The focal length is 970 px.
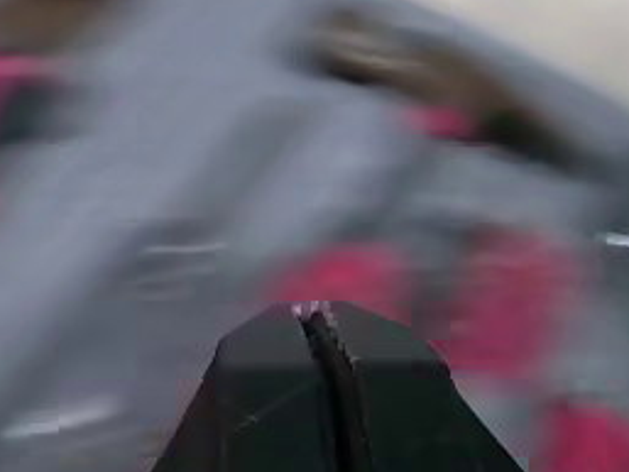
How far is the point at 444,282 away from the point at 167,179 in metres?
0.062

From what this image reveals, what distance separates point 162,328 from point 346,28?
0.111m

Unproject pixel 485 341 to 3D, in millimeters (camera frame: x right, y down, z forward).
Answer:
(34, 21, 199)

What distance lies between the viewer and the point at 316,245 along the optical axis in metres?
0.204

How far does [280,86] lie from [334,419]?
168 mm

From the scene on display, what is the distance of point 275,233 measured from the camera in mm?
204

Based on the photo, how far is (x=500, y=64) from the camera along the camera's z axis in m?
0.274

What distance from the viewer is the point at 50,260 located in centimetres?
18.0

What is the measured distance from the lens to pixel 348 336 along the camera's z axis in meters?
0.082

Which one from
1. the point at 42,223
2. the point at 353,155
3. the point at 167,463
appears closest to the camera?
the point at 167,463

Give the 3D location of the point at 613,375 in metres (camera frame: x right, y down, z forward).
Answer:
(0.062, 0.029, 0.206)

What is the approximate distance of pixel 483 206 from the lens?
0.750 feet

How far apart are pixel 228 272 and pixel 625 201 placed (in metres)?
0.109

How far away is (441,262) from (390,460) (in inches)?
5.72

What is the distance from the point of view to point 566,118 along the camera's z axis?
0.856ft

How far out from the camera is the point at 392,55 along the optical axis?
0.838ft

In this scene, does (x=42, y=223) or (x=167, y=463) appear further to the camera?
(x=42, y=223)

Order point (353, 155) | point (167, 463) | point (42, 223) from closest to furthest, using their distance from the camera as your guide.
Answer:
1. point (167, 463)
2. point (42, 223)
3. point (353, 155)

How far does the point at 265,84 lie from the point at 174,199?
47 millimetres

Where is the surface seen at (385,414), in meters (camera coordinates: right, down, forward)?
(0.005, 0.013, 0.072)

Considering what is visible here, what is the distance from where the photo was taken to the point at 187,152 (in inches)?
8.15
